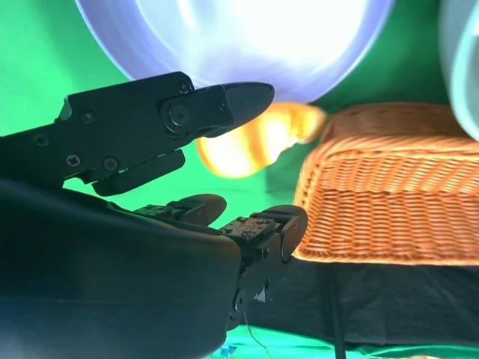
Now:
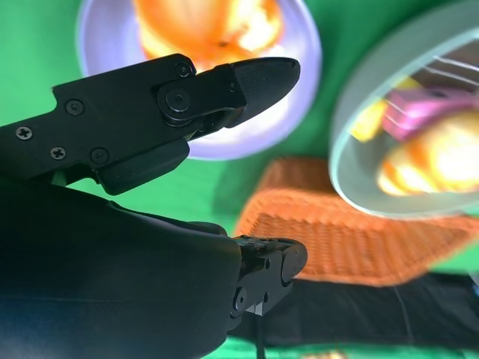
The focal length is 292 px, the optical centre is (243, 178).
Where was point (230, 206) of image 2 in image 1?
[285, 180]
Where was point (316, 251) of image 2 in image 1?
[407, 227]
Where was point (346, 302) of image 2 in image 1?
[438, 293]
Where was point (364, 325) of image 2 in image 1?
[467, 321]
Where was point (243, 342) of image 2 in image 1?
[319, 342]
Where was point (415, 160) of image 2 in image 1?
out of view
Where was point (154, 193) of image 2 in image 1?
[195, 174]
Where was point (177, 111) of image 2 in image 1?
on the gripper
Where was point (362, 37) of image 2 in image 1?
out of view
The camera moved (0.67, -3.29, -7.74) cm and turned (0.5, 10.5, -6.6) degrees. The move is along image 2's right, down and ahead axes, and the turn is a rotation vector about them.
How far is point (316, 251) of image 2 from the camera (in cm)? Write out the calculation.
In image 1: (407, 227)
Lens distortion: small
Corrected for the turn = (407, 227) rotated by (-0.5, -10.5, 6.6) degrees = (337, 240)
Disparity in x = 337 − 316 = 21 px
Pixels from centre = 337 − 243 = 94 px
Depth = (focal length × move right − pixels from centre × move ahead) / disparity = (292 × 0.67 − 94 × (-7.74)) / 21 = (195.64 − (-727.56)) / 21 = 923.2 / 21 = 44.0 cm
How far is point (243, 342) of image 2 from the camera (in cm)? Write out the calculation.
In image 1: (319, 342)
Lens distortion: small
Corrected for the turn = (319, 342) rotated by (-0.5, -10.5, 6.6) degrees = (245, 346)
Disparity in y = 346 − 342 = 4 px, too small to triangulate
Depth by eye ≈ 81.3 cm
